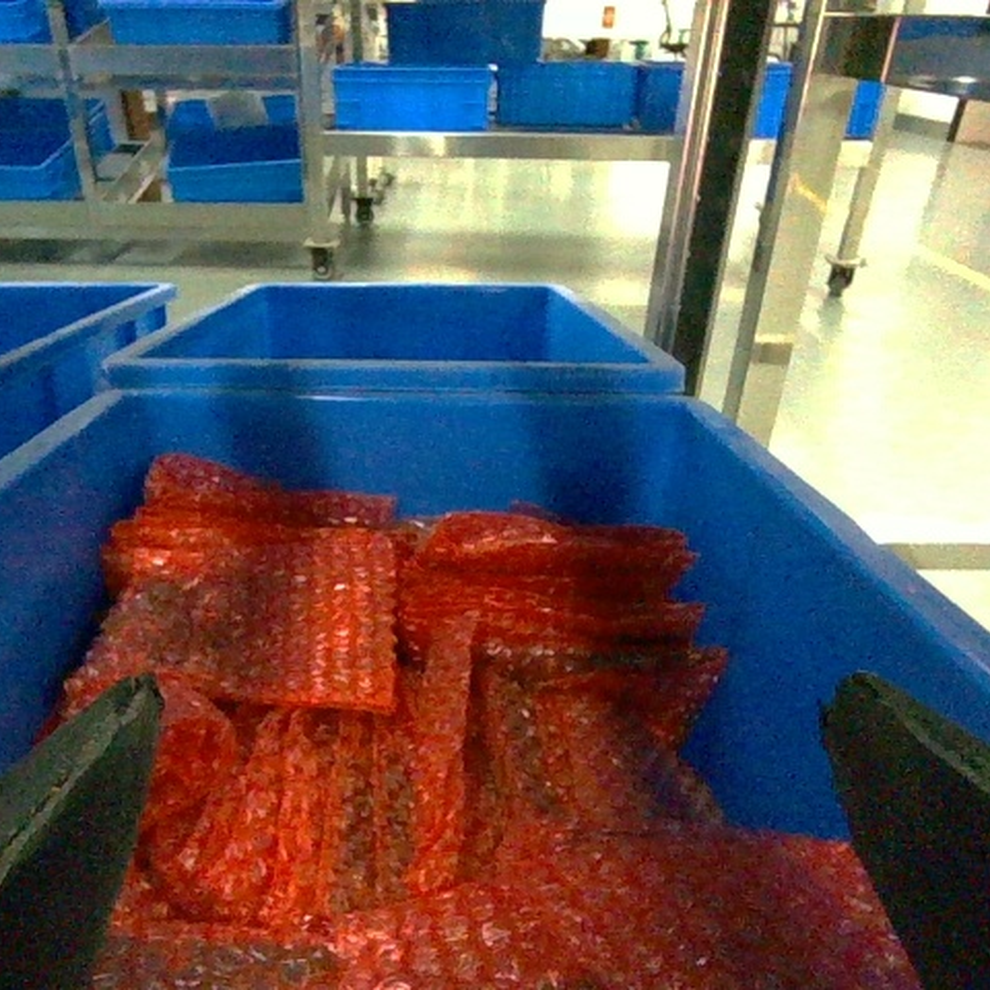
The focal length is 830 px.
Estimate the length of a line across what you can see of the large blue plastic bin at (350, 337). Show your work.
Real size ≈ 35.5 cm
Edges: (149, 336), (642, 339)
Apparent size = sqrt((642 - 149)^2 + (339 - 336)^2) = 493 px
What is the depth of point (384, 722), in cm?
33.3
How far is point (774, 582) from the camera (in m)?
0.344
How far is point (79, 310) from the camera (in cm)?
91.2
